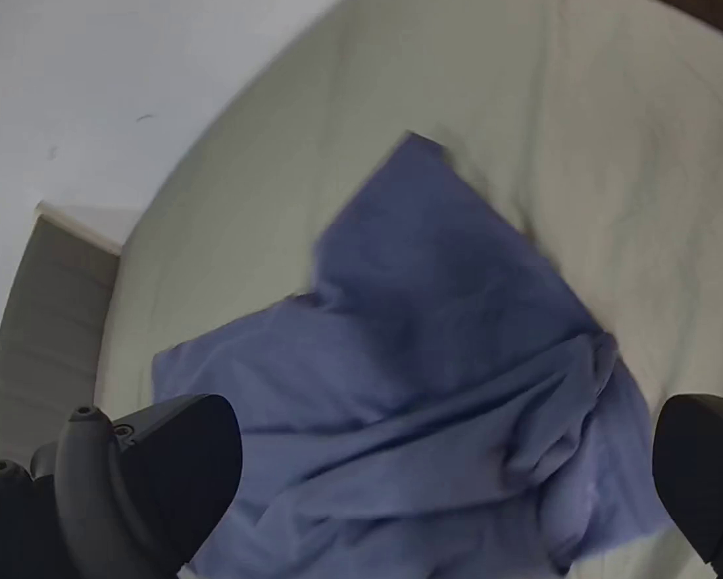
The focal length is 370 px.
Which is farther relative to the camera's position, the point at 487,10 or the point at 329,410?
the point at 487,10

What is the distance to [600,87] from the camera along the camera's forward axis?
223mm

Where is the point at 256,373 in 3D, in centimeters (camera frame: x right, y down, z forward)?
(-11.1, 8.9, 38.4)

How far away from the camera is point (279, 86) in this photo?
2.190 feet

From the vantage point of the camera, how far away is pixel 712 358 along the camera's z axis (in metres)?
0.14

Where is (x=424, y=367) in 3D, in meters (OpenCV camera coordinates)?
(0.042, 0.055, 0.253)

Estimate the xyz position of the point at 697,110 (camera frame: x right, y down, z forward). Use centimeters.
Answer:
(23.3, -12.0, 16.5)

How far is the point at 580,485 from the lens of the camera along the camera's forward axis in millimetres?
160

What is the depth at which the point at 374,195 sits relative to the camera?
33.1 centimetres

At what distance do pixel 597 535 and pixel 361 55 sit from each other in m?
0.61

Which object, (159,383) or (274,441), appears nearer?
(274,441)

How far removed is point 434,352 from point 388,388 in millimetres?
44

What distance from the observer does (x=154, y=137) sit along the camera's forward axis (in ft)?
3.15

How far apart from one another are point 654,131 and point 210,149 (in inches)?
34.62

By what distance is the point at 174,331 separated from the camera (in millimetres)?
592

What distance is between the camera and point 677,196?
171mm

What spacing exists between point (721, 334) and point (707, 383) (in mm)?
29

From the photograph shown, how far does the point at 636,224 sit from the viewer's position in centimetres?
18.7

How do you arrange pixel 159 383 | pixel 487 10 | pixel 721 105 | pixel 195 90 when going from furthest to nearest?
pixel 195 90 > pixel 159 383 > pixel 487 10 > pixel 721 105

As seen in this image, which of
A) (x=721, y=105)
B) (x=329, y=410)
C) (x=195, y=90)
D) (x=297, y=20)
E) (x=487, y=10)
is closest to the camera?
(x=721, y=105)

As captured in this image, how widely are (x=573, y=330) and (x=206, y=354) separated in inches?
17.01

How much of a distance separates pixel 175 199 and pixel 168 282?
0.967 ft

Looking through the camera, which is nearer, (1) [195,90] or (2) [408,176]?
(2) [408,176]
